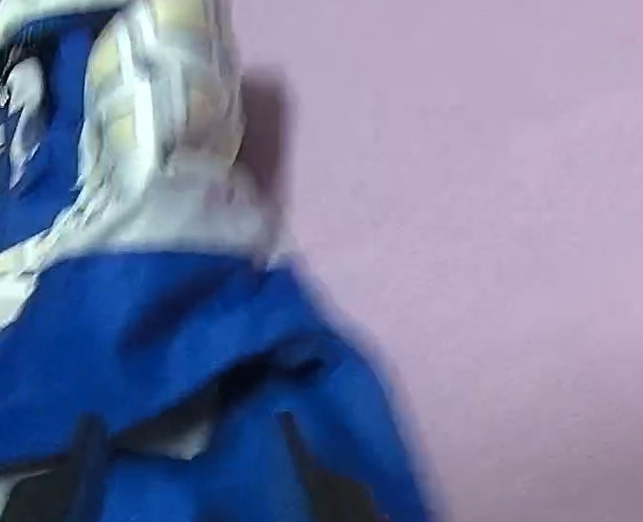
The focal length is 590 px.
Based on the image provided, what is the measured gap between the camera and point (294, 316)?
0.526 feet

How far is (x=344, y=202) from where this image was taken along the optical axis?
0.196 meters

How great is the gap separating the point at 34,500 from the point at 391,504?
3.21 inches

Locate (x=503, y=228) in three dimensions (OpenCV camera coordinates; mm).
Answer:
(54, -10, 167)

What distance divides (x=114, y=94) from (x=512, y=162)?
0.131 metres

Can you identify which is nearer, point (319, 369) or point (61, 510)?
point (61, 510)

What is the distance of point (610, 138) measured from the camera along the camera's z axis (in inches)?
6.50

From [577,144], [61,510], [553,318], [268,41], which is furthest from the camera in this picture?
[268,41]

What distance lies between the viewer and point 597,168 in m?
0.163

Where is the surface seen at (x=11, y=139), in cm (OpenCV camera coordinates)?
(-17.7, -7.4, 30.1)

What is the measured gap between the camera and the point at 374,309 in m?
0.172

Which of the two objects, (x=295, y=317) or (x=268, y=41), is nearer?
(x=295, y=317)

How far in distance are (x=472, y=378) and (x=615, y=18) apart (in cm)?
14.4

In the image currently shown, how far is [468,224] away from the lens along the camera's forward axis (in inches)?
6.80

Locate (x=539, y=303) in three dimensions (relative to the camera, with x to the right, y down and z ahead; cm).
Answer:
(6.0, 1.1, 15.1)

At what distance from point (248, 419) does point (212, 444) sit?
1.3cm

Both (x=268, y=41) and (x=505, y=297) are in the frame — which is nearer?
(x=505, y=297)

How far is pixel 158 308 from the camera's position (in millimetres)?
155

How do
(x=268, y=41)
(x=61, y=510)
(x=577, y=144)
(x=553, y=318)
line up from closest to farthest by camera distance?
(x=61, y=510)
(x=553, y=318)
(x=577, y=144)
(x=268, y=41)

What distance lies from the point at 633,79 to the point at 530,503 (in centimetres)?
13.7

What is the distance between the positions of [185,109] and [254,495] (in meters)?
0.117

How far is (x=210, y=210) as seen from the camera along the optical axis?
0.568 feet

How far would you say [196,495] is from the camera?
15.2cm
